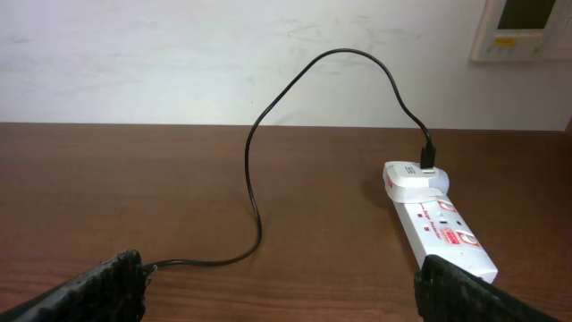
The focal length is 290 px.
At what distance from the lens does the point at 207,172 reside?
0.465m

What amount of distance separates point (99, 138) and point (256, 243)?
1.433ft

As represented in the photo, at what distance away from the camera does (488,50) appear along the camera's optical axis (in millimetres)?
525

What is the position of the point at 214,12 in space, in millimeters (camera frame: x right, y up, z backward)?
(-124, 266, -522)

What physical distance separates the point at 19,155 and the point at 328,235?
1.835ft

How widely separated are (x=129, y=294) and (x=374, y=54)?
0.565 m

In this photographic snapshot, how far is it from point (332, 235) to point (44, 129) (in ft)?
2.128

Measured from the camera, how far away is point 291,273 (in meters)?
0.296

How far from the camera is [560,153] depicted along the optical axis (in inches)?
20.72

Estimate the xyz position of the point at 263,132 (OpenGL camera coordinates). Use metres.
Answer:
(-0.041, 0.056, -0.596)

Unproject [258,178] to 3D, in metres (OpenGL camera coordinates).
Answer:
(-0.038, -0.028, -0.450)

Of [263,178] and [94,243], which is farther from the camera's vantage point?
[263,178]

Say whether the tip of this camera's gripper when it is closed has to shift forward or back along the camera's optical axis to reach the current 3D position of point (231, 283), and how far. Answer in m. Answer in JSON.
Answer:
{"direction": "forward", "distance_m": 0.192}

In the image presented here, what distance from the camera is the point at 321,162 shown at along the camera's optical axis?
49.1cm

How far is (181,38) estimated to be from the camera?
54.5 centimetres

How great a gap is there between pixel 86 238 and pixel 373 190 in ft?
1.231

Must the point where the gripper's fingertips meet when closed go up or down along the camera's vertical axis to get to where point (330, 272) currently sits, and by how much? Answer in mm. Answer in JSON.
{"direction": "down", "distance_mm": 80}

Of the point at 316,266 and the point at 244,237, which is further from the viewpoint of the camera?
the point at 244,237

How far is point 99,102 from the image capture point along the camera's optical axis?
61.2cm

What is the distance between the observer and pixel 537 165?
487 millimetres

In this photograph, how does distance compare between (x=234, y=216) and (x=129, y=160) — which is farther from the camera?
(x=129, y=160)

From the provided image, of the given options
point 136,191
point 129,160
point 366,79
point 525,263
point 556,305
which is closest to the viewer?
point 556,305

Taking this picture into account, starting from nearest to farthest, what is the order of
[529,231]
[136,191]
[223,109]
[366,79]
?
[529,231] < [136,191] < [366,79] < [223,109]

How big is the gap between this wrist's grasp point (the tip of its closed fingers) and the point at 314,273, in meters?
0.219

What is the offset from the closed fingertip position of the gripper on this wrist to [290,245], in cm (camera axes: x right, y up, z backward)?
(0.9, -6.2, -23.4)

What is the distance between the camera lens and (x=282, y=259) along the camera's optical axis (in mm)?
312

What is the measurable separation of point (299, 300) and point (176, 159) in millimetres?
332
